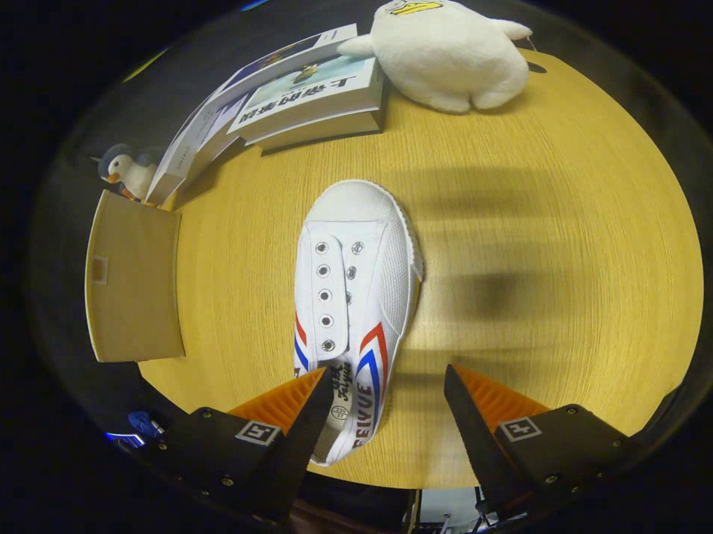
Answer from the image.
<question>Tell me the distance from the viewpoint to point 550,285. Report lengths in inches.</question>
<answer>Around 5.7 inches</answer>
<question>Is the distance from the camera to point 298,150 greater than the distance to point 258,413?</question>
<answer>Yes</answer>
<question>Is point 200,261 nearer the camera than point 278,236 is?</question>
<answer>No</answer>
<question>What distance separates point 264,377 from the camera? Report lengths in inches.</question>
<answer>Around 9.0 inches</answer>
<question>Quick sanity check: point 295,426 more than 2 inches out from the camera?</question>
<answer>Yes</answer>
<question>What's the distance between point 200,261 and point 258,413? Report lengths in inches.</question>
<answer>Around 11.6 inches</answer>
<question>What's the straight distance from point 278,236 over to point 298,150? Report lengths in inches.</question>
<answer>Around 5.2 inches</answer>
